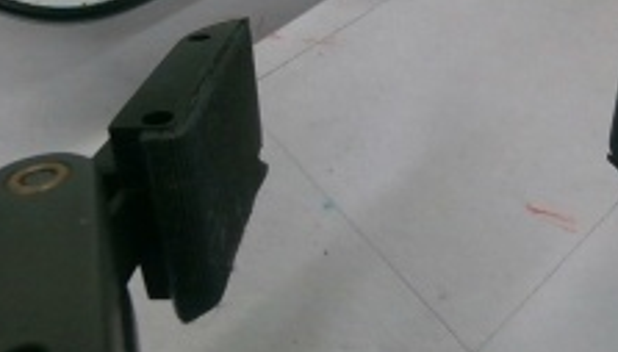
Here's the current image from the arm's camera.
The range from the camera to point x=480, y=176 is 15.7 cm.
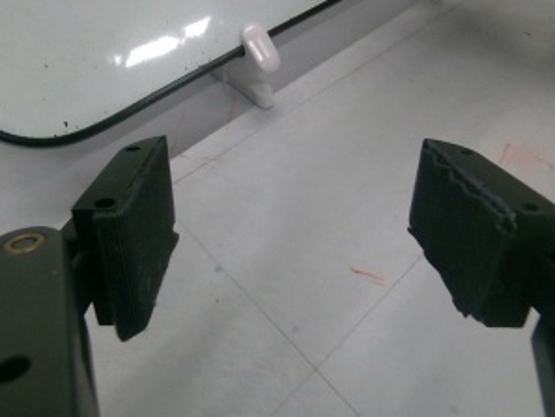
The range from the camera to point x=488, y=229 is 8.1 cm.
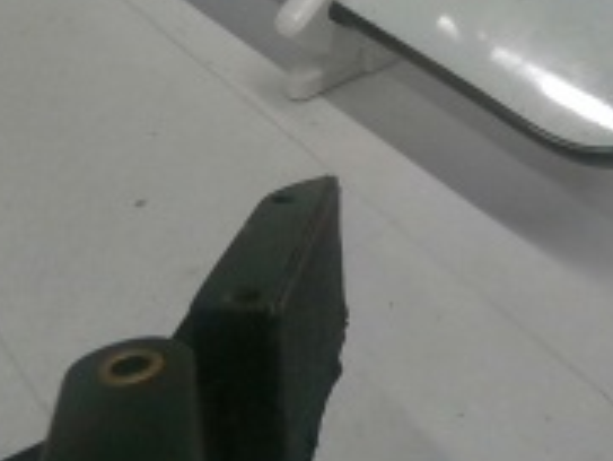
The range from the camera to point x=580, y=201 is 20.2 cm.
